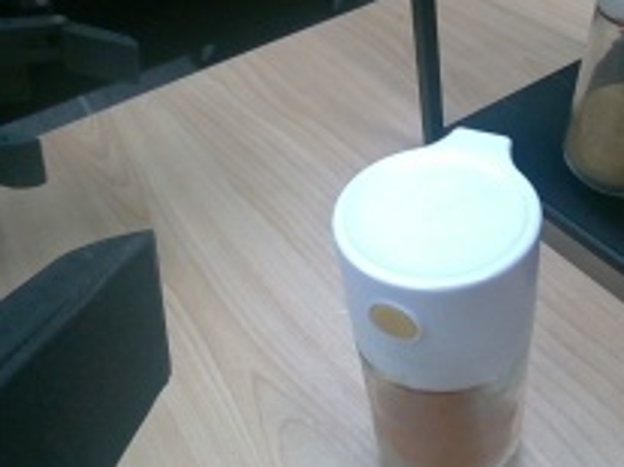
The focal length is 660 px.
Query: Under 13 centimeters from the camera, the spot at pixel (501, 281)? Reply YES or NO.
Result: NO
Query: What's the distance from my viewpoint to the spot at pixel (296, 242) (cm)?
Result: By my estimate, the spot at pixel (296, 242) is 41.7 centimeters from the camera.
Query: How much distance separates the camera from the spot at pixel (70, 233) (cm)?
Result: The distance between the camera and the spot at pixel (70, 233) comes out to 45.5 centimeters.
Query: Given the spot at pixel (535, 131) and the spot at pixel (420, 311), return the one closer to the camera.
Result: In the depth comparison of the spot at pixel (535, 131) and the spot at pixel (420, 311), the closer one is the spot at pixel (420, 311).
